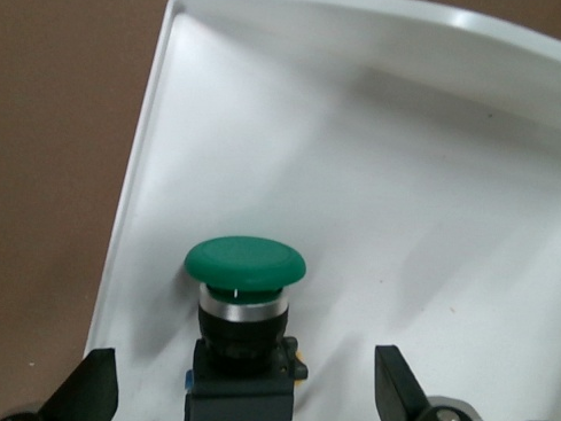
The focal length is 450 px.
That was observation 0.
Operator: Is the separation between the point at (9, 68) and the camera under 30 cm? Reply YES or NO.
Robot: YES
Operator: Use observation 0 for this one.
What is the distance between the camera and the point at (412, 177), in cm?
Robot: 16.7 cm
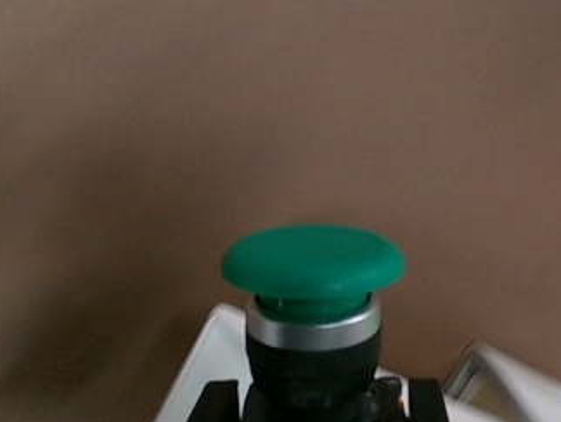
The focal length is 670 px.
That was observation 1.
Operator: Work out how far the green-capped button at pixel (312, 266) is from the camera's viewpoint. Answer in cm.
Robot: 13.4 cm
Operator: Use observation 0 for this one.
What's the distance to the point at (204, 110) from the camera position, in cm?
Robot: 14.4 cm
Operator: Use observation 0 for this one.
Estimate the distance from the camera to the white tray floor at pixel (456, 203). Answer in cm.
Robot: 17.3 cm
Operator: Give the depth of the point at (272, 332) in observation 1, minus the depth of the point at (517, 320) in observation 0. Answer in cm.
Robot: -5.2 cm
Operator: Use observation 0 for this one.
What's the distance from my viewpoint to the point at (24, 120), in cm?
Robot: 21.8 cm
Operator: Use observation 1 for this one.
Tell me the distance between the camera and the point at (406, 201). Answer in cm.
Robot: 41.5 cm
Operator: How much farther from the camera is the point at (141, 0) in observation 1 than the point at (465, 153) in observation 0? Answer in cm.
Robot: 20.4 cm
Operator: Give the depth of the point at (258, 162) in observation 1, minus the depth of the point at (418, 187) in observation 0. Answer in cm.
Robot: 23.6 cm
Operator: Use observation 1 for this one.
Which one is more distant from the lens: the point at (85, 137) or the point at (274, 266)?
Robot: the point at (85, 137)
